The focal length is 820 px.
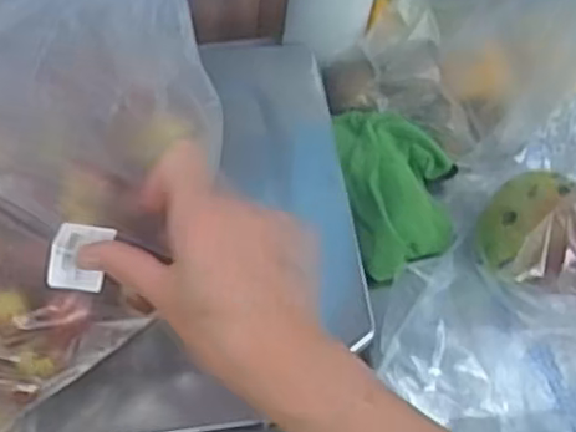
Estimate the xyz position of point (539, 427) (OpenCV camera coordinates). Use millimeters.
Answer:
(199, 169, 653)

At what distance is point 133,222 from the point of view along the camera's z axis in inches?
17.73

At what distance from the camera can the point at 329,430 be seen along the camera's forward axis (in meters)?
0.38

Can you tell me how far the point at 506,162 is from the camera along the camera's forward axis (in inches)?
29.56

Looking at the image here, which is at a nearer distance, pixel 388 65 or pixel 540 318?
pixel 540 318

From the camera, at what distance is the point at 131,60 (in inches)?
14.05

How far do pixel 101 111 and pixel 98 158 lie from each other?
0.04m

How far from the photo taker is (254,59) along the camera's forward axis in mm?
638

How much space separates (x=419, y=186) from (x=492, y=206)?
0.215 feet

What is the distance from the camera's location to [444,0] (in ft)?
2.39

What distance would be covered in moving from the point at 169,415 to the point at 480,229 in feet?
1.01

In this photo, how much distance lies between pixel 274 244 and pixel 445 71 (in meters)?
0.40

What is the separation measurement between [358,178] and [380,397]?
0.35 metres

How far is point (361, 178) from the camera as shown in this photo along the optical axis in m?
0.72

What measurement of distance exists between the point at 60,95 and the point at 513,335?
18.38 inches

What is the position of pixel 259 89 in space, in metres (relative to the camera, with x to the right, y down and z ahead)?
(-0.022, -0.096, 0.628)

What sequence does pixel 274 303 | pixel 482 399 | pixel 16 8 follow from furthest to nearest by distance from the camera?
pixel 482 399 → pixel 274 303 → pixel 16 8

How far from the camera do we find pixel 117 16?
0.33 metres

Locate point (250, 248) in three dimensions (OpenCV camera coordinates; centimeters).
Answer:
(-1.8, 1.6, 39.1)

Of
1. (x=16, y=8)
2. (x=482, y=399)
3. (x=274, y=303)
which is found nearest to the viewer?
(x=16, y=8)

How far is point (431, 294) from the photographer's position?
685mm

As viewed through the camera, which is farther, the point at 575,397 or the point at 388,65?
the point at 388,65

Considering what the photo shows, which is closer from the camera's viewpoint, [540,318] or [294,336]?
[294,336]
